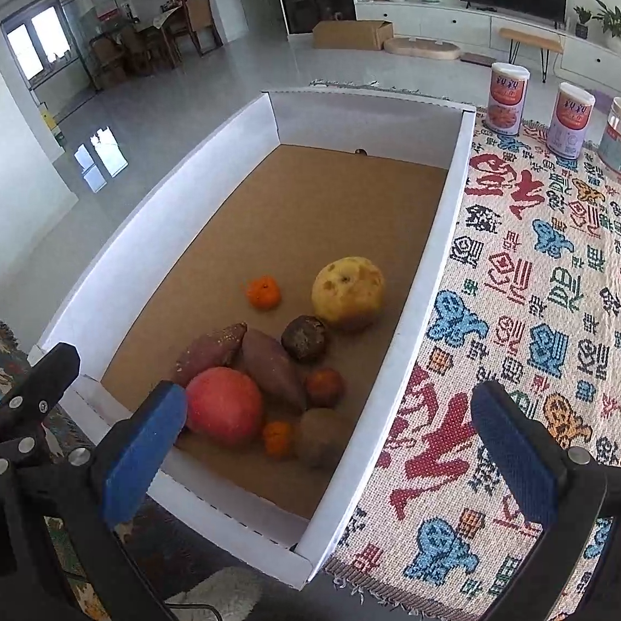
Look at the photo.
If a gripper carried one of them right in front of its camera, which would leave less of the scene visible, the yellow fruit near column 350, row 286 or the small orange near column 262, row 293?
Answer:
the yellow fruit
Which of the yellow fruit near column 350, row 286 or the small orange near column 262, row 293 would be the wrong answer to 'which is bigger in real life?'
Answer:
the small orange
